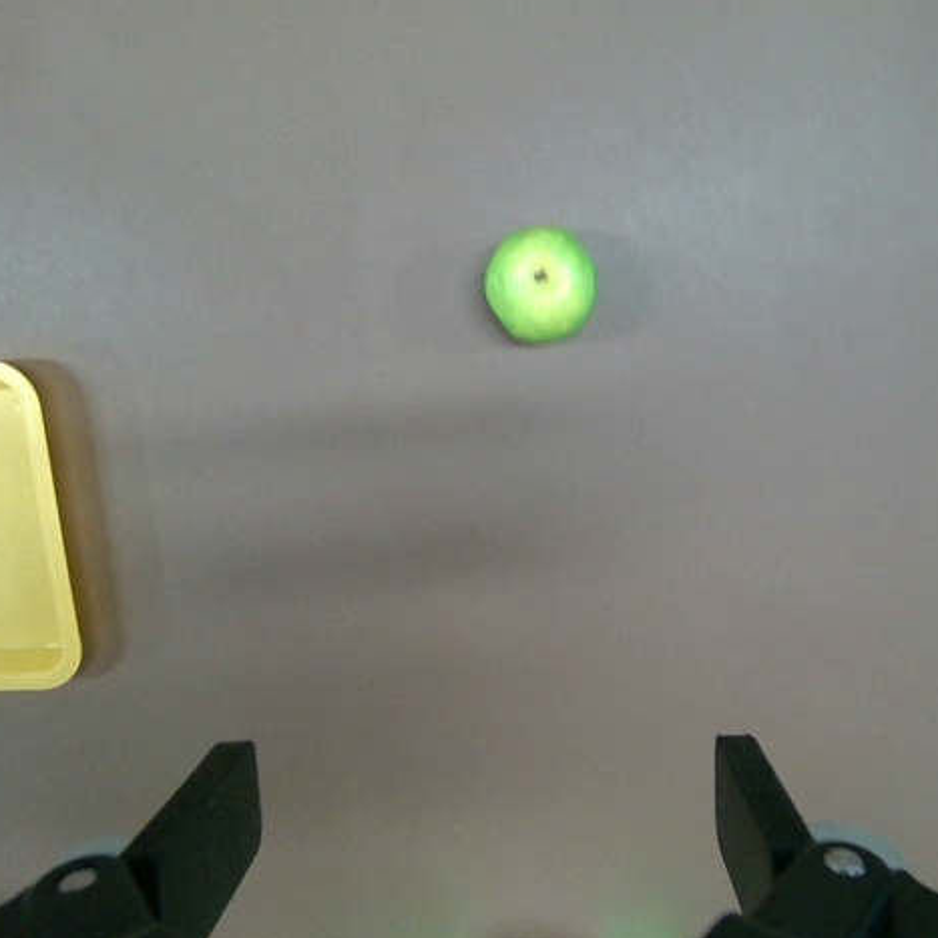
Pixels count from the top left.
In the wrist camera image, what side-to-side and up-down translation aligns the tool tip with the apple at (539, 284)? 1.4 centimeters to the right and 13.9 centimeters up.
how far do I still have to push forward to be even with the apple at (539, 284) 35.9 centimeters or so.
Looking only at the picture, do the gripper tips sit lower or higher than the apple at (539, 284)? In the picture, the gripper tips appear lower than the apple at (539, 284).
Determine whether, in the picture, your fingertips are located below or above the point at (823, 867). In the picture, the fingertips are above the point at (823, 867).
